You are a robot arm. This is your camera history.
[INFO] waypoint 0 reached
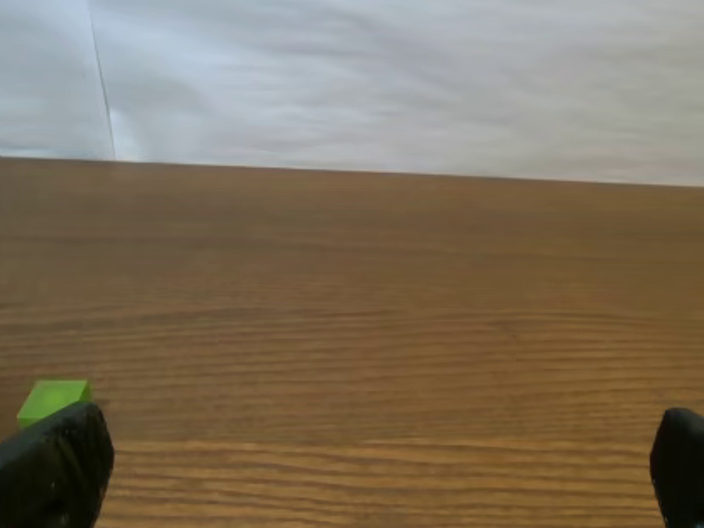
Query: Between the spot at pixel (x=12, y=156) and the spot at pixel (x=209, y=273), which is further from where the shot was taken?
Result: the spot at pixel (x=12, y=156)
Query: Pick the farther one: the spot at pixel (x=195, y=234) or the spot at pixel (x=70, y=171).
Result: the spot at pixel (x=70, y=171)
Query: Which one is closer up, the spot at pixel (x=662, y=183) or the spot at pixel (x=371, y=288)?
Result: the spot at pixel (x=371, y=288)
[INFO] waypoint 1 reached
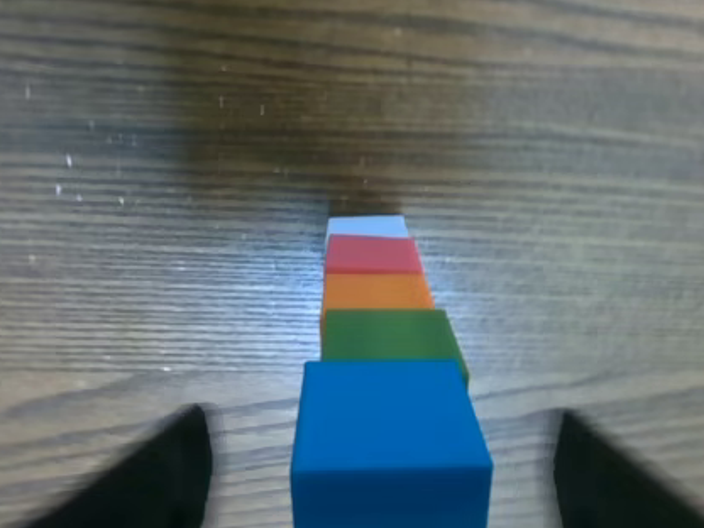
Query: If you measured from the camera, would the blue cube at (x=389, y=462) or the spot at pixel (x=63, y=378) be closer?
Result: the blue cube at (x=389, y=462)
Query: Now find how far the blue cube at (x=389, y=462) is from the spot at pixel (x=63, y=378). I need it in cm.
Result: approx. 17.9cm
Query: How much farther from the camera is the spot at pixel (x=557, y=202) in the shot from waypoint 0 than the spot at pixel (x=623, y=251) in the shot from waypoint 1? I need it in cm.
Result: 39.3cm
